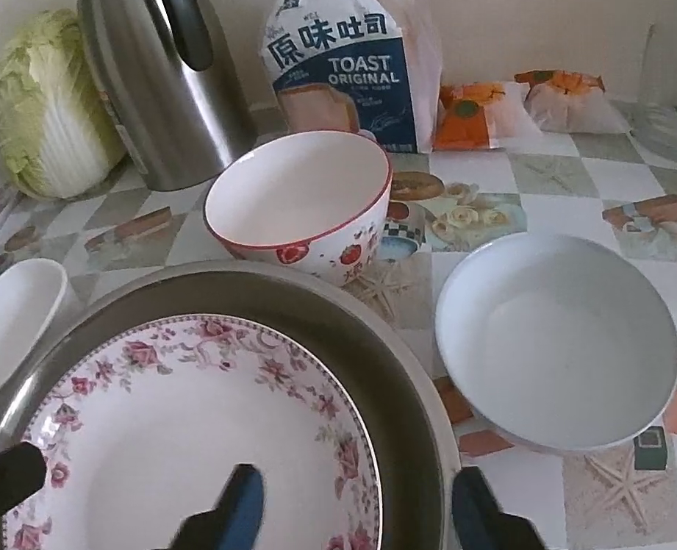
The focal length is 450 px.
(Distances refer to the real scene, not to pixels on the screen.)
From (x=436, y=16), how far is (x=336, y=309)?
373 mm

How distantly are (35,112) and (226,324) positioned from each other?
34.0cm

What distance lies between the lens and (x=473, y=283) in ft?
0.682

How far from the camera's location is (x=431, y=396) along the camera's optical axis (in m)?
0.162

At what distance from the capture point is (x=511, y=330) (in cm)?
20.9

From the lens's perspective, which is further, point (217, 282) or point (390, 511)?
point (217, 282)

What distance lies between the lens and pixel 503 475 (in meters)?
0.187

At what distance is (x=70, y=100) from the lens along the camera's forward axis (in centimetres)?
36.5

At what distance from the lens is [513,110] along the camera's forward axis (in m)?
0.339

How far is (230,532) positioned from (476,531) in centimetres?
5.3

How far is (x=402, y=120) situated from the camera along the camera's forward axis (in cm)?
34.9

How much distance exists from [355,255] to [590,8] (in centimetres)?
38.8

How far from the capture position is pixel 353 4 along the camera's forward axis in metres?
0.289

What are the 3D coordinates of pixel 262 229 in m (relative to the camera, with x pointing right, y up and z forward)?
(-0.052, 0.032, 0.308)

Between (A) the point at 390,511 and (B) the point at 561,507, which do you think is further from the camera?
(B) the point at 561,507

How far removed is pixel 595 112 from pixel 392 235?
237mm

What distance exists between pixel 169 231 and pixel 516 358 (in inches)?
11.36

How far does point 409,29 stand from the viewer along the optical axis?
0.978ft

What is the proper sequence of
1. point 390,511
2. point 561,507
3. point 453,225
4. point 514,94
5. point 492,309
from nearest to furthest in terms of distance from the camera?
1. point 390,511
2. point 561,507
3. point 492,309
4. point 453,225
5. point 514,94

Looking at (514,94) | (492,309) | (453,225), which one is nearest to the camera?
(492,309)

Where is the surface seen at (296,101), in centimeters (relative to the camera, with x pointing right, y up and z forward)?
(-3.5, 14.5, 35.5)

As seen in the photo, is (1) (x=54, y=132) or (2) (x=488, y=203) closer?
(2) (x=488, y=203)

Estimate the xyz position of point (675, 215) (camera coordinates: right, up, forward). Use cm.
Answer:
(26.2, 6.0, 28.2)
